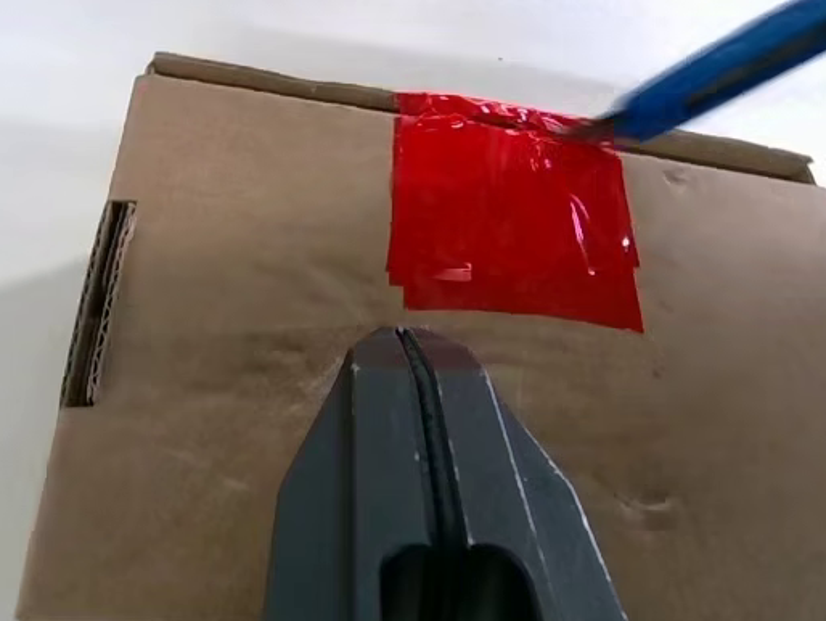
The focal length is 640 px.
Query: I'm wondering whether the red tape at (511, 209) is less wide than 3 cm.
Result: no
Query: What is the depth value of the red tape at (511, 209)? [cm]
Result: 12.2
